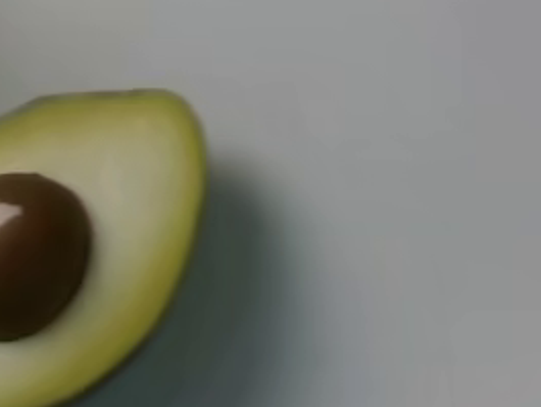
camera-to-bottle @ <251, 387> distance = no bottle in view
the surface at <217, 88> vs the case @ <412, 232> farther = case not visible
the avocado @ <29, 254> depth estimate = 23 centimetres
